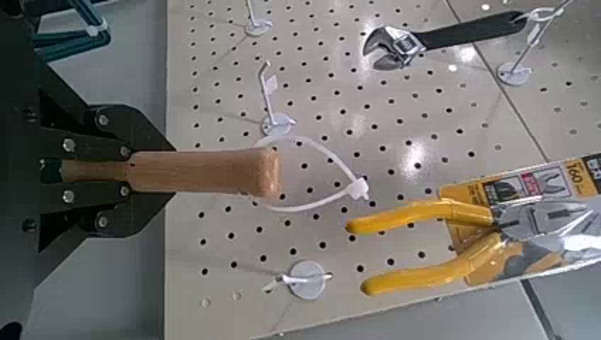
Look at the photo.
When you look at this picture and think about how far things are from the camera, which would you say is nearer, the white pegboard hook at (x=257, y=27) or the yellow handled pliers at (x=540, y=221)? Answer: yellow handled pliers
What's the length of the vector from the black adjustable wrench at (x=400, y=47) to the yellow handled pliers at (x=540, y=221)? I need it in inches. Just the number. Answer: 6.9
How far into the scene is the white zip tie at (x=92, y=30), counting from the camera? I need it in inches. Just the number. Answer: 10.8
